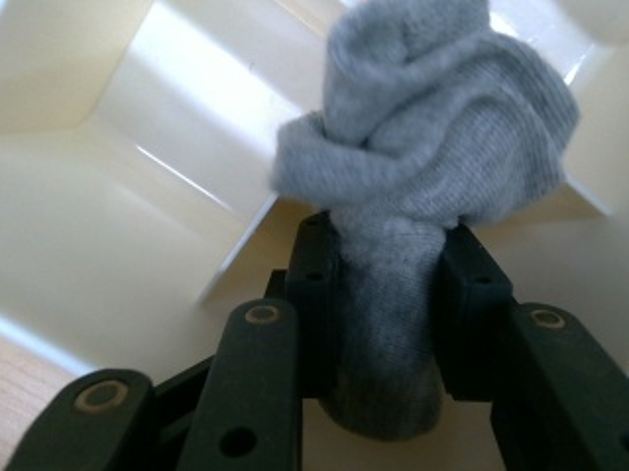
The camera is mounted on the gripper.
<question>How far is the compartment box located at (x=48, y=226) away from the rolled grey sock located at (x=431, y=118) in millimetres? Answer in JSON.</question>
<answer>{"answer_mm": 76}</answer>
<question>What's the distance from my viewpoint to the compartment box located at (x=48, y=226) in millimetres? Answer in JSON.</question>
<answer>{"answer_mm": 86}</answer>
<question>how far away is the surface at (x=154, y=195) from the camera in this shot
Measure in millimetres. Answer in JSON.</question>
<answer>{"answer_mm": 123}</answer>
<question>distance from the surface at (x=293, y=320) to the surface at (x=154, y=195) in millimetres? Answer in JSON.</question>
<answer>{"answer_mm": 72}</answer>
<question>What's the depth of the rolled grey sock located at (x=431, y=118) in this frame in millimetres? Answer in JSON.</question>
<answer>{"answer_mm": 77}</answer>
<question>In this picture, how far from the camera is the surface at (x=486, y=103) in millimetres? Answer in JSON.</question>
<answer>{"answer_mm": 74}</answer>
<question>i need the depth for the surface at (x=323, y=305)
Measure in millimetres. Answer in JSON.</question>
<answer>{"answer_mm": 75}</answer>
